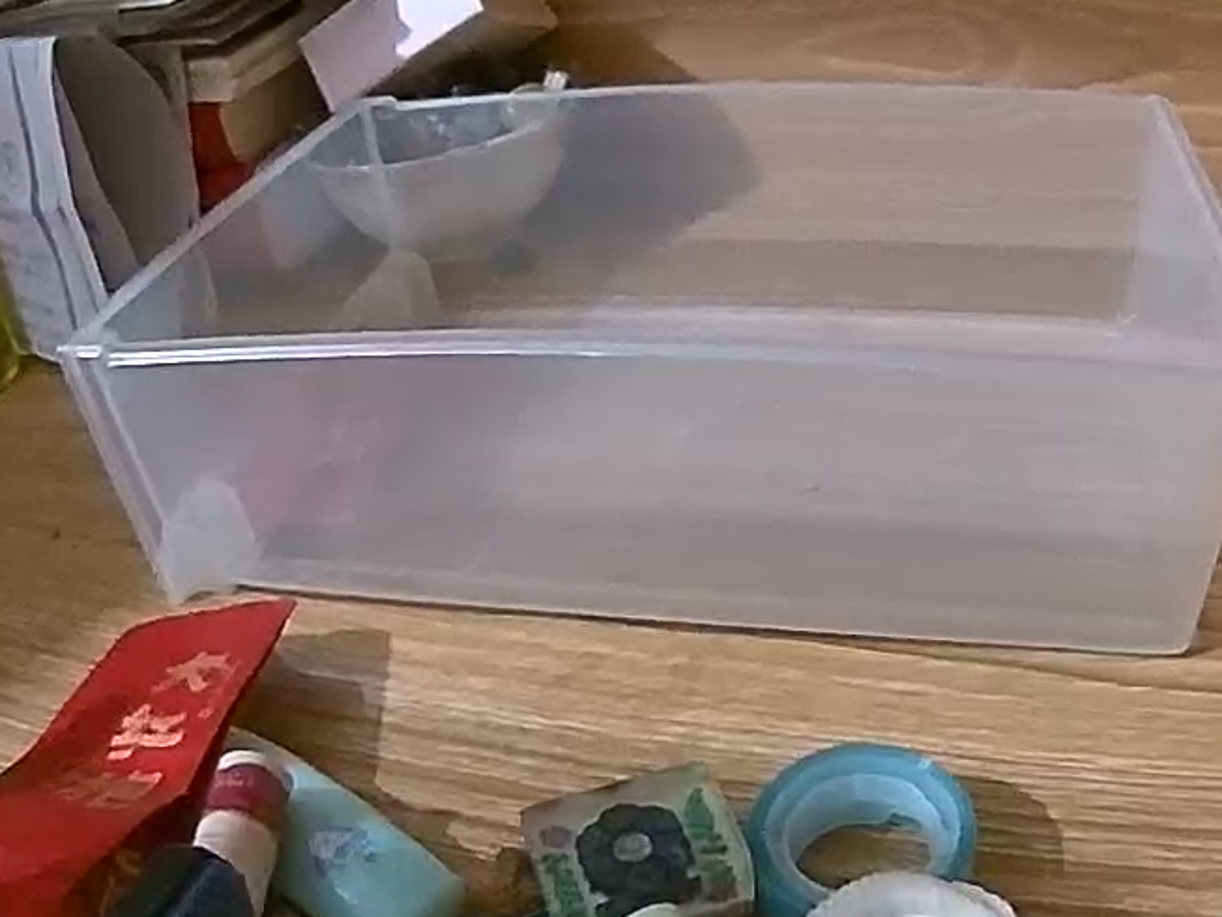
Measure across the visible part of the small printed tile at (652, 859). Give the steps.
Physical size ≈ 3.6 cm
Opposite edges: (541, 892), (744, 833)
Size in the image = √((744 - 541)² + (892 - 833)²) = 211 px
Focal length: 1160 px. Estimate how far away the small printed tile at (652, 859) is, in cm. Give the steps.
Distance from the camera = focal length × physical size / size in the image = 1160 × 3.6 / 211 = 19.8 cm
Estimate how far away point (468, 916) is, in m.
0.200
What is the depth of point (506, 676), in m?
0.250
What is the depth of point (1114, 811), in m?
0.207
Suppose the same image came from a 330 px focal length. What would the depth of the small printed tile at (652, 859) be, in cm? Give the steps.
Distance from the camera = focal length × physical size / size in the image = 330 × 3.6 / 211 = 5.6 cm
